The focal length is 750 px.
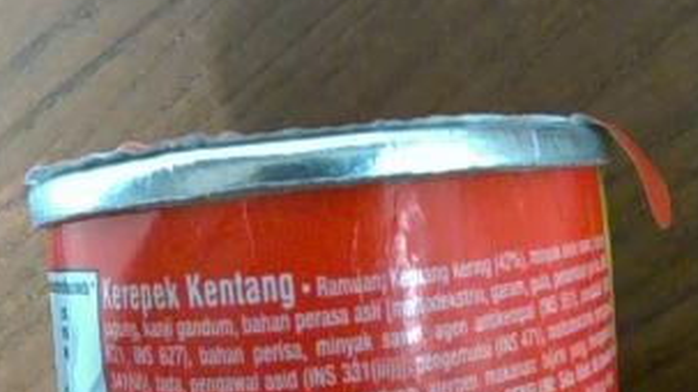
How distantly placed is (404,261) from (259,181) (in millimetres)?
14

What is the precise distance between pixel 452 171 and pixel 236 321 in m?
0.023

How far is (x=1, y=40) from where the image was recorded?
0.517 ft

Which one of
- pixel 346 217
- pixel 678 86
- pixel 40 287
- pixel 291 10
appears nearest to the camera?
pixel 346 217

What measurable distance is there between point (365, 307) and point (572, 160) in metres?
0.026

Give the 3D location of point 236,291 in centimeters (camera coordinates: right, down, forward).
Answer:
(-1.0, 0.8, 6.3)

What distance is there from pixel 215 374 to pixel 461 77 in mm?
75

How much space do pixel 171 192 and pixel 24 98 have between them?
10.7cm

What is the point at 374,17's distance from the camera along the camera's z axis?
0.128 m

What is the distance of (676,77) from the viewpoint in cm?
11.1

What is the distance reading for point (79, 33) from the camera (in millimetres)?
150

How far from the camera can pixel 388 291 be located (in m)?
0.063

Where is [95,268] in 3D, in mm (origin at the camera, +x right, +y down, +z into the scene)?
(-24, 7, 70)

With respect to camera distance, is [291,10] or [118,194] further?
[291,10]

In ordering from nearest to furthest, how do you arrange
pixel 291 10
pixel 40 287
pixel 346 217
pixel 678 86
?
pixel 346 217 → pixel 678 86 → pixel 291 10 → pixel 40 287

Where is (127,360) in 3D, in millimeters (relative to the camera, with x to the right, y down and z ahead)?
(-20, 15, 68)

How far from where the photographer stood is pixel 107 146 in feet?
0.486

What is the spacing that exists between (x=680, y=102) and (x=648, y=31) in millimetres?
12

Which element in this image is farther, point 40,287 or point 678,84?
point 40,287

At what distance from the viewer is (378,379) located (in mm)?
63

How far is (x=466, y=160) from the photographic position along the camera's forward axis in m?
0.066

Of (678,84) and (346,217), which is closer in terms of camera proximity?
(346,217)

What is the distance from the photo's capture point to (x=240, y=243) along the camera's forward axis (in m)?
0.063
